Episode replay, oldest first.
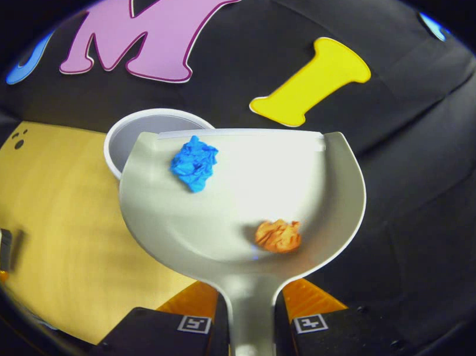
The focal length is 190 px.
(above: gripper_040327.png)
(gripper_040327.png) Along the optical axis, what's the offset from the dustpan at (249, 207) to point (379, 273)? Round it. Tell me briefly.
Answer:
30 cm, approximately.
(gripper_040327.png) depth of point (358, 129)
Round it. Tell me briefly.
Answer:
Roughly 43 cm.
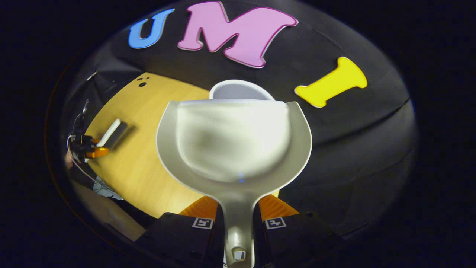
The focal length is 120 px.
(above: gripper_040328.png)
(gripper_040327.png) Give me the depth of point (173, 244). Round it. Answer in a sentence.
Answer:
It's about 13 cm away.
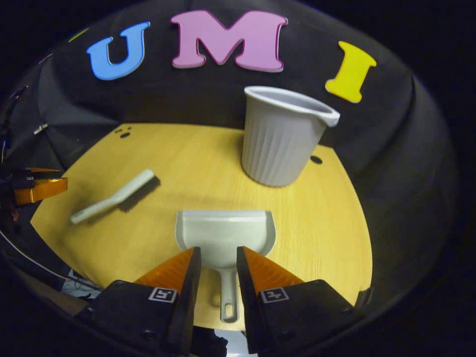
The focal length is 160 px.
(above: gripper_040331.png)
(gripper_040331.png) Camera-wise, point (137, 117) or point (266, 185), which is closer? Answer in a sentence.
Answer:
Point (266, 185) is the nearer one.
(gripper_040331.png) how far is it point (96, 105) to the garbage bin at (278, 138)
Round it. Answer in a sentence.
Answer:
It's about 89 cm.
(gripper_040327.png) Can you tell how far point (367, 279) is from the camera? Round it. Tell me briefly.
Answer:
49 cm, roughly.
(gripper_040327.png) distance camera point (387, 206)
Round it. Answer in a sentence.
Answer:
Point (387, 206) sits about 46 cm away.
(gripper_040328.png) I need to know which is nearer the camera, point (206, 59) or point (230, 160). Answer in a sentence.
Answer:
Point (230, 160) is closer.
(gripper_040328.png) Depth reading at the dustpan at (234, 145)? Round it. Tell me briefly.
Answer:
16 cm.
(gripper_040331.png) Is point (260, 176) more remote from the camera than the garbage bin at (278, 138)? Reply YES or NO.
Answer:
YES.
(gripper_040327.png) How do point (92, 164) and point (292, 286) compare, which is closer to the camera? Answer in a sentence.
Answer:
I'd say point (292, 286).
